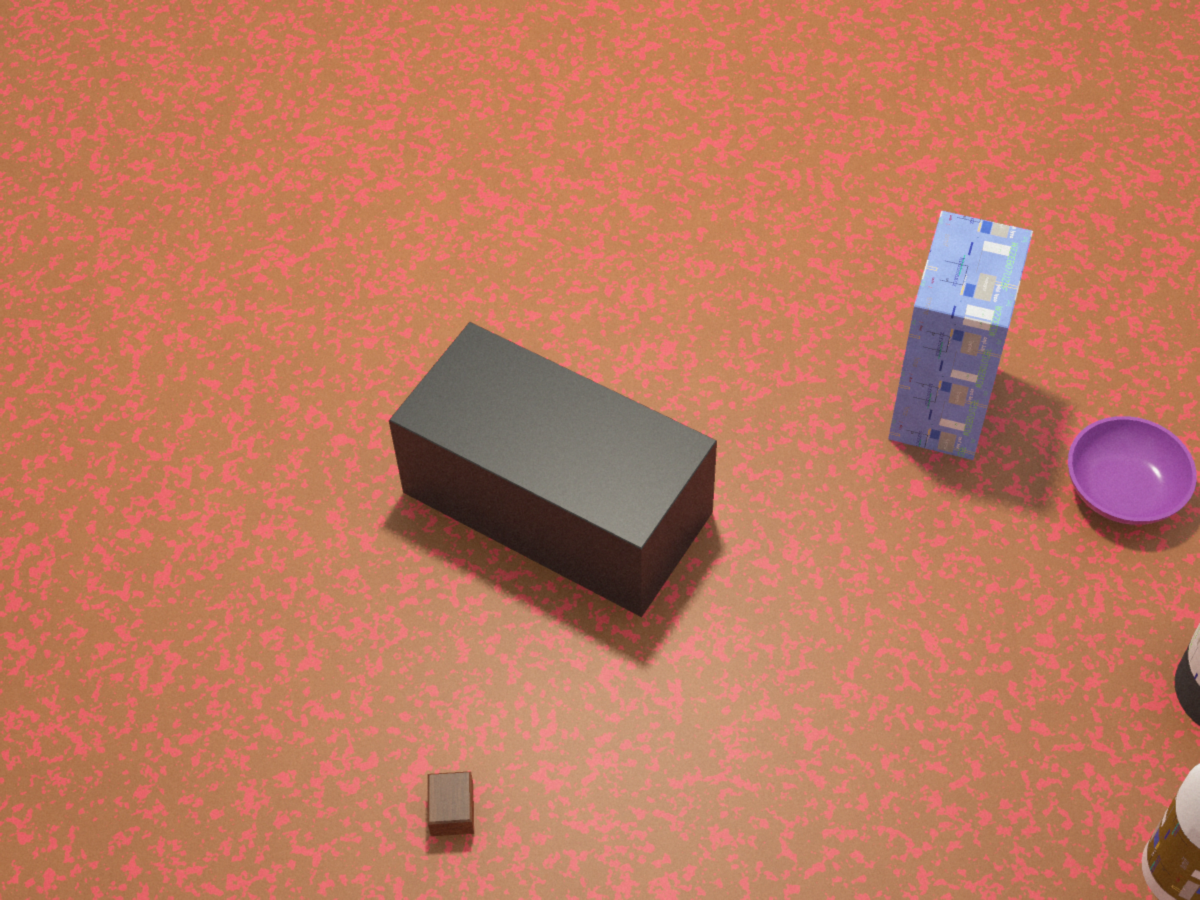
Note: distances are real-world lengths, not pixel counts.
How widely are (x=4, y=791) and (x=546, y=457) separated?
1.425 ft

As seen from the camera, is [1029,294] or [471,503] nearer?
[471,503]

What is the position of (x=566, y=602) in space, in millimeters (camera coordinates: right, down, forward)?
(-24, 110, 1315)

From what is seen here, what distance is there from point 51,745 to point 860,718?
0.560 metres

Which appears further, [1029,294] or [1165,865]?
[1029,294]

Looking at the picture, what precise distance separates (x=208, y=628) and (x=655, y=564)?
0.326 meters

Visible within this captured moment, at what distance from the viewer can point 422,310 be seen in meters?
1.470

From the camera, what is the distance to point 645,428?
4.211 ft

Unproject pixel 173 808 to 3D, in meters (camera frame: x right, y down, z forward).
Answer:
(-0.289, 0.243, 1.231)

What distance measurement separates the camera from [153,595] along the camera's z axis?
1.325 meters

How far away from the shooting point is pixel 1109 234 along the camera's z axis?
1.501m

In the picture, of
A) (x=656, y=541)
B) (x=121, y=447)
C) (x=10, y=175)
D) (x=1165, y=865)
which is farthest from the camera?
(x=10, y=175)

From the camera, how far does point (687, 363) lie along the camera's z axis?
1435 mm

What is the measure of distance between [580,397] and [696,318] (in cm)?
19.7

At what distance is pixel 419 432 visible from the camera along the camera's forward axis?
4.217 feet

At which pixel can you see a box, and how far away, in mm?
(958,333), 1265 mm

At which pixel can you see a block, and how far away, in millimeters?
(450,803), 1205 millimeters

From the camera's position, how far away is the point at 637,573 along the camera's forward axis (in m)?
1.258

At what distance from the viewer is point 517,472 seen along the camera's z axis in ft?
4.149
